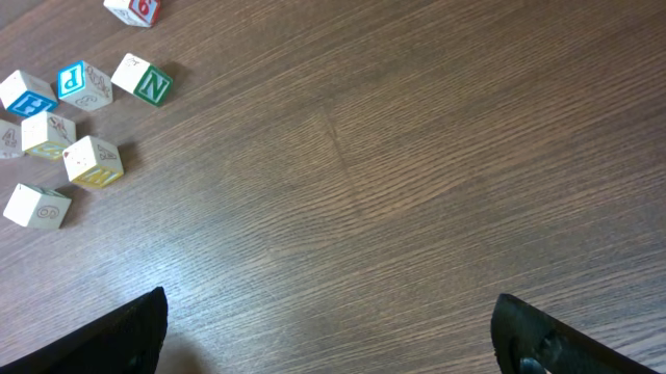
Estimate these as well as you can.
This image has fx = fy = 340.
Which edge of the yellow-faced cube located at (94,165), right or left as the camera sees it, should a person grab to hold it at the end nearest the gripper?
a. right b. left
a. right
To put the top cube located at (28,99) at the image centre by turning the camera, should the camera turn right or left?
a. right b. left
b. left
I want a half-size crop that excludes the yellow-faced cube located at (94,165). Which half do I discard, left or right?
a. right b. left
b. left
